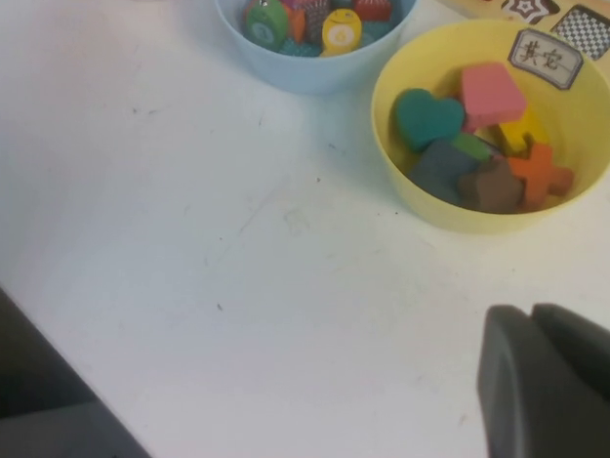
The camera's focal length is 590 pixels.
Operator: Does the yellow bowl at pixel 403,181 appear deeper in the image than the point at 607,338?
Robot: yes
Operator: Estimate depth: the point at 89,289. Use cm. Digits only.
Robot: 31.8
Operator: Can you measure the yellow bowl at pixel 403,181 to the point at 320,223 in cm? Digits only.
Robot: 5.7
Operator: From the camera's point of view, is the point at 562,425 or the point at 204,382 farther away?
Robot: point at 204,382
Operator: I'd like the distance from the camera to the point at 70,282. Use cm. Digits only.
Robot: 32.0
